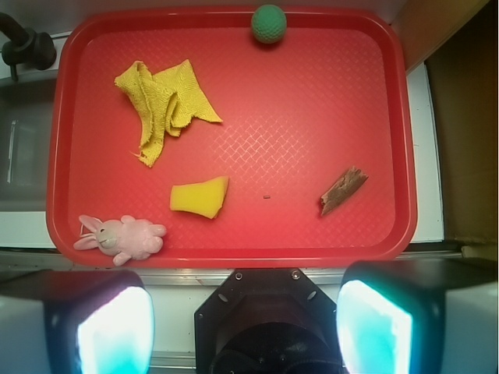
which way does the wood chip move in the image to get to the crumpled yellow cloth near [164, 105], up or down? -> Up
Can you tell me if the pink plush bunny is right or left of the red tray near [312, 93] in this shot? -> Left
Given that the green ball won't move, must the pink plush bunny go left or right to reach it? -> Right
